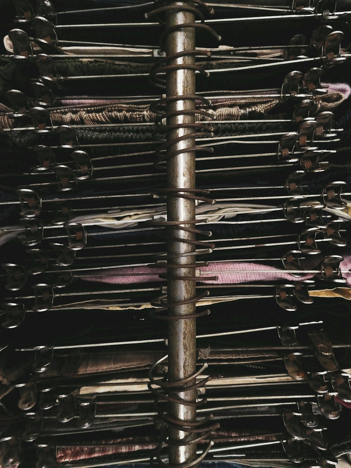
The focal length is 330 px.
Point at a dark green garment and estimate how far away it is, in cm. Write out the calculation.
Position in the image: (99, 67)
Opposite edges: (54, 66), (151, 67)
Apparent size = √((151 - 54)² + (67 - 66)²) = 97 px
True size ≈ 10.4 cm
Depth = focal length · true size / apparent size = 330 · 10.4 / 97 = 35.4 cm
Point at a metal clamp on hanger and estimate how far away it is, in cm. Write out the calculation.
Position in the image: (323, 350)
Opposite edges: (314, 331), (333, 371)
Apparent size = √((333 - 314)² + (371 - 331)²) = 44 px
True size ≈ 5.1 cm
Depth = focal length · true size / apparent size = 330 · 5.1 / 44 = 38.2 cm
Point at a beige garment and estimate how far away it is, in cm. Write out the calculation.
Position in the image: (143, 383)
Opposite edges: (81, 387), (290, 378)
Apparent size = √((290 - 81)² + (387 - 378)²) = 209 px
True size ≈ 25.3 cm
Depth = focal length · true size / apparent size = 330 · 25.3 / 209 = 39.9 cm
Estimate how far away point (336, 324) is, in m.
0.40
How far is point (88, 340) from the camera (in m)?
0.38
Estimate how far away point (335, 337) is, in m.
0.39
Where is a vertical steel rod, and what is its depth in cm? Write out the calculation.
Position in the image: (181, 211)
Opposite edges: (181, 1), (181, 460)
Apparent size = 460 - 1 = 459 px
True size ≈ 41.6 cm
Depth = focal length · true size / apparent size = 330 · 41.6 / 459 = 29.9 cm
